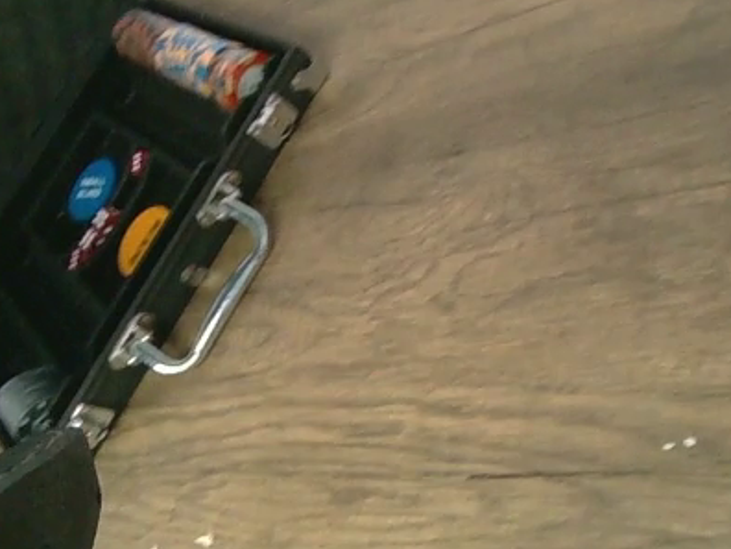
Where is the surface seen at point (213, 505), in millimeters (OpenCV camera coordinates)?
(-77, 117, 382)

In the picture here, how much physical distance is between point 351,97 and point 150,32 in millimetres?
171

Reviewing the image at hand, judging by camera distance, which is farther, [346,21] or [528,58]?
[346,21]

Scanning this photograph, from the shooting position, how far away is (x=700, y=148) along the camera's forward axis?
28.6 cm

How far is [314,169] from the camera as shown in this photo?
1.381 ft

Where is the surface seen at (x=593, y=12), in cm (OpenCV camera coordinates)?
(11.3, -13.0, 34.0)

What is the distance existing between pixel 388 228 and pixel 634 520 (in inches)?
7.08

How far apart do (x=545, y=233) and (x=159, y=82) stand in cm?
33.9

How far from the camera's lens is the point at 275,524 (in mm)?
355

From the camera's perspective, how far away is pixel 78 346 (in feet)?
1.54

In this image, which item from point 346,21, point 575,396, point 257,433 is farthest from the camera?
point 346,21

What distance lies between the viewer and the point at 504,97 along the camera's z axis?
35.5cm

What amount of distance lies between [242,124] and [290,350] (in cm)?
13.5

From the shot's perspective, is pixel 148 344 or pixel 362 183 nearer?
pixel 362 183

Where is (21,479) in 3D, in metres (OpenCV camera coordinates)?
(-0.037, 0.022, 0.083)

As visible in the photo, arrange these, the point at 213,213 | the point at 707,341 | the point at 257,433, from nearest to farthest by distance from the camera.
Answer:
the point at 707,341
the point at 257,433
the point at 213,213

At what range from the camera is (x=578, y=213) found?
311 mm

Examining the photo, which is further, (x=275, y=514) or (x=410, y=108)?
(x=410, y=108)

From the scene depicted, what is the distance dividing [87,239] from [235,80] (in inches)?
6.36

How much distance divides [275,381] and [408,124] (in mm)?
154

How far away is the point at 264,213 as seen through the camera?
0.43 metres

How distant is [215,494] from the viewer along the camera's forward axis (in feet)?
1.26

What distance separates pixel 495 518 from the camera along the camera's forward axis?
11.48 inches
